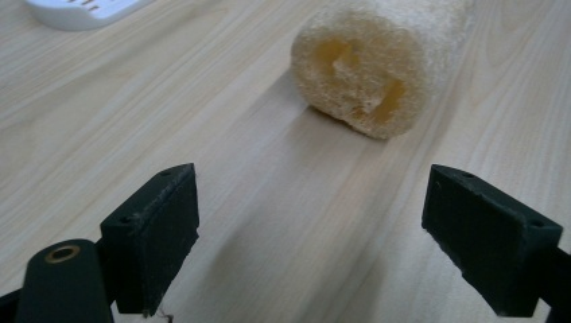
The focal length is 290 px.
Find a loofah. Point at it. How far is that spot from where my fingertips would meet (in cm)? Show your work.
Where the fingertips would meet: at (310, 181), depth ≈ 11.4 cm
Loofah: at (380, 61), depth ≈ 10.7 cm
Ahead = object depth − fingertip depth = 10.7 − 11.4 = -0.7 cm
Right of the fingertips ≈ 2.5 cm
Down from the fingertips ≈ -4.4 cm
Total distance = √(ahead² + right² + down²) = √((-0.7)² + 2.5² + (-4.4)²) = 5.1 cm
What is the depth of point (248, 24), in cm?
19.3
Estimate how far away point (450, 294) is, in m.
0.114
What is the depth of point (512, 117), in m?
0.159
